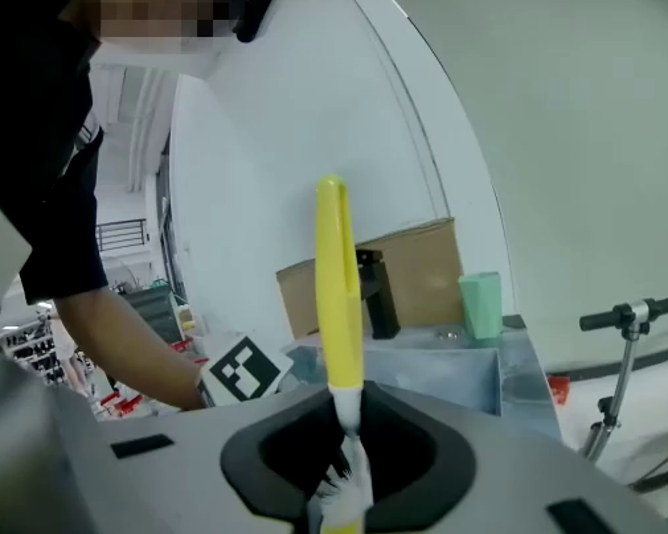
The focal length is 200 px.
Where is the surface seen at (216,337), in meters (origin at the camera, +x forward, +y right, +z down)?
(1.006, -0.669, 0.381)

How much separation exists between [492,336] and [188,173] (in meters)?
2.118

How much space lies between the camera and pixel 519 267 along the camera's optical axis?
0.424m

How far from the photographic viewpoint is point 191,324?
5.994 ft

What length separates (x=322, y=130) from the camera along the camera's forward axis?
57.2 cm

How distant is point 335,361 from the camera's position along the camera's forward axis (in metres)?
0.088

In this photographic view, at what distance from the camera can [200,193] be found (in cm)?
126.8

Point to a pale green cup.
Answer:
[480, 304]

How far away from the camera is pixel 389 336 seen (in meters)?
0.359

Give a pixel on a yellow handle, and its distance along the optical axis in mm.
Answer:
[336, 282], 91 mm

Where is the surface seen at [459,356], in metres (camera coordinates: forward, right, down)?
(0.233, 0.180, 0.128)

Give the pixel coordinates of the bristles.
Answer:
(348, 485)

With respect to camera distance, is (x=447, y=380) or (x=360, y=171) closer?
(x=447, y=380)

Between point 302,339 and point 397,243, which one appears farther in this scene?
point 302,339

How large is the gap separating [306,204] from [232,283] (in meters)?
0.714

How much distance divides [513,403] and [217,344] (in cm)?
120.6

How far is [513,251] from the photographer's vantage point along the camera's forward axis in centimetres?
43.0

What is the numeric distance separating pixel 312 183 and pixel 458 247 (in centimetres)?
47.1

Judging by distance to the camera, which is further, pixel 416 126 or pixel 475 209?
pixel 416 126

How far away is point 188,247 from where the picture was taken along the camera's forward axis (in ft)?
5.230
